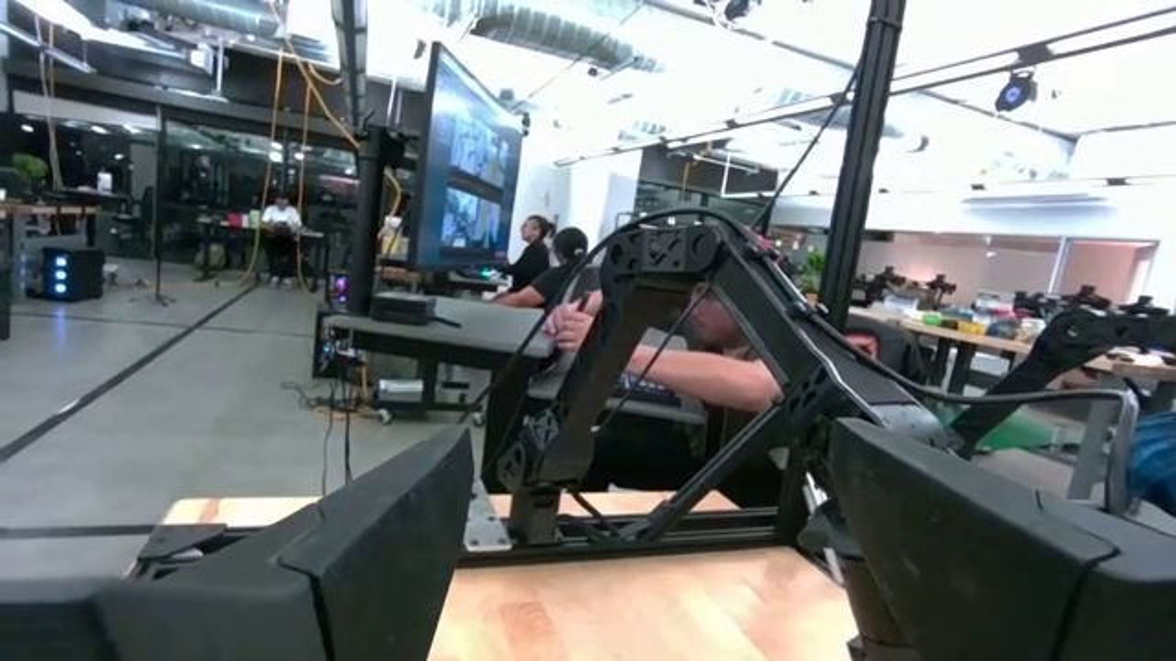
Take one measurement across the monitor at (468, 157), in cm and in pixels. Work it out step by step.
Physical span: about 40.5 cm
Endpoints: (456, 268), (477, 83)
Apparent span = sqrt((477 - 456)^2 + (268 - 83)^2) = 186 px
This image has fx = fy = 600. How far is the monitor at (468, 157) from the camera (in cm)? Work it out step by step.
Distance from the camera = focal length * physical span / apparent span = 600 * 40.5 / 186 = 130.6 cm
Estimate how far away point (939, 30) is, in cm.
373.8
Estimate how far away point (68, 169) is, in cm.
558.0
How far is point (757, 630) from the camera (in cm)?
61.5
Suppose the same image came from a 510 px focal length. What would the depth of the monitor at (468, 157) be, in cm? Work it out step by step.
Distance from the camera = focal length * physical span / apparent span = 510 * 40.5 / 186 = 111.0 cm
